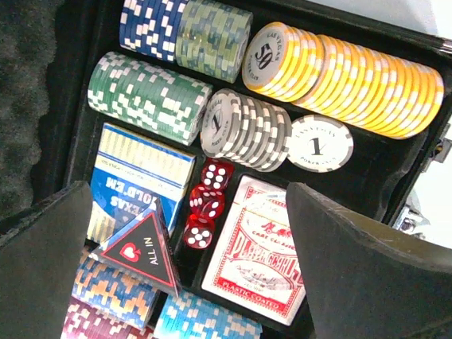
**how far left or right do the fingers have to go to be in line with the red deck at 257,255
Roughly is fine.**
right: 45 millimetres

**How much distance separates the camera from the red deck at 257,255? Roughly is fine.**
219 millimetres

**How far forward, along the gripper's axis, is the blue card deck at 142,167 from the tips of the jaws? Roughly is fine.**
54 millimetres

**left or right to line up w/ the blue card deck at 142,167?**
left

